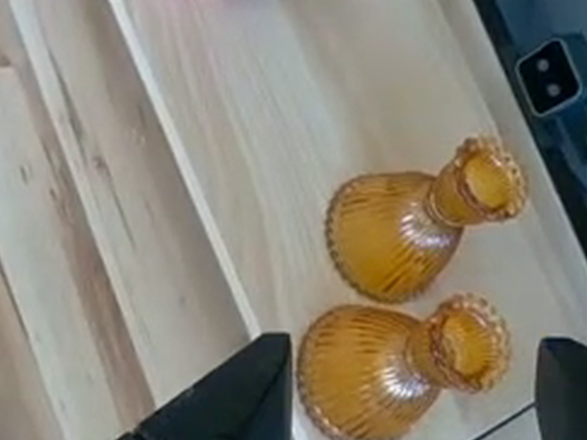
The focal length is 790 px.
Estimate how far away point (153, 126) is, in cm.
41.8
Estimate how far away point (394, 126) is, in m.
0.44
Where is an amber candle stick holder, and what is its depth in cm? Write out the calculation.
Position in the image: (382, 356)
Endpoints: (399, 313), (409, 431)
Apparent size = √((409 − 399)² + (431 − 313)²) = 118 px
True size ≈ 5.6 cm
Distance from the camera = focal length × true size / apparent size = 790 × 5.6 / 118 = 37.5 cm
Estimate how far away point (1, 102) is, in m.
0.38
